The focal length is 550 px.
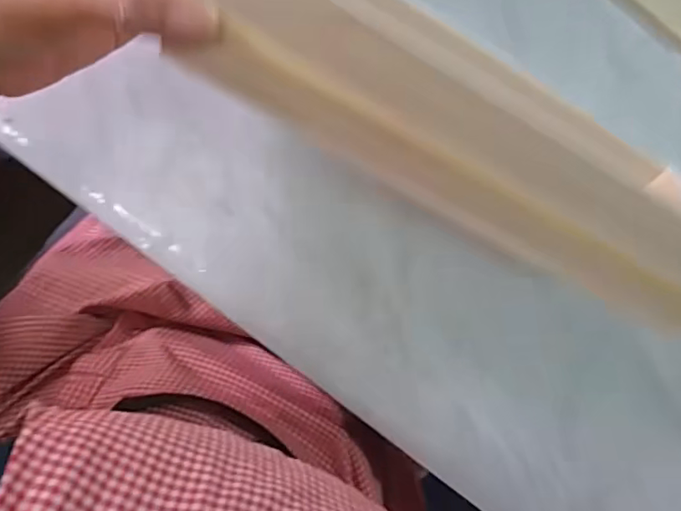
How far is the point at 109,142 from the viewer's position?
35.2 centimetres

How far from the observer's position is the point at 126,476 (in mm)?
186

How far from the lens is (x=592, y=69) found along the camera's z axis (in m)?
0.399

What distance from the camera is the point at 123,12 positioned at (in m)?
0.191

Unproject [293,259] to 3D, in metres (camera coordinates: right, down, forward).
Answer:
(-0.033, 0.002, 0.373)

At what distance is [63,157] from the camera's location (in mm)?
347

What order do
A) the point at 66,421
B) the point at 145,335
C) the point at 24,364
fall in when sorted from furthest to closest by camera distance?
the point at 145,335
the point at 24,364
the point at 66,421

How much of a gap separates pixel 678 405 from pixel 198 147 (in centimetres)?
39.7

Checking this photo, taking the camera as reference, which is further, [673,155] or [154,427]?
[673,155]

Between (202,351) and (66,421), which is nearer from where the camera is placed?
(66,421)

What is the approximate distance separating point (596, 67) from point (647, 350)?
21.1cm

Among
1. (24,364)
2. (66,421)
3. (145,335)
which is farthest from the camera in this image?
(145,335)

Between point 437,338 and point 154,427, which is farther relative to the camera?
point 437,338

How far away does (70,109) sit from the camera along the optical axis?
13.59 inches

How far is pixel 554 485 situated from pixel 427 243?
0.653ft

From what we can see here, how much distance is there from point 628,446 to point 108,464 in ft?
1.249

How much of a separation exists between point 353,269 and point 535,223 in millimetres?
153

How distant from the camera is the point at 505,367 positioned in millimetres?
400

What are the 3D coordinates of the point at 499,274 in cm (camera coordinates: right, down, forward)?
(11.1, 1.3, 38.8)

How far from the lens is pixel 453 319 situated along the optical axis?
1.282 feet

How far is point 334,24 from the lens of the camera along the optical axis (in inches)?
8.27

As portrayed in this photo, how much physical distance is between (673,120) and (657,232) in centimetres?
21.3

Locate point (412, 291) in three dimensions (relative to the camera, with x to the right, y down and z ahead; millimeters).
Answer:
(50, 24, 386)
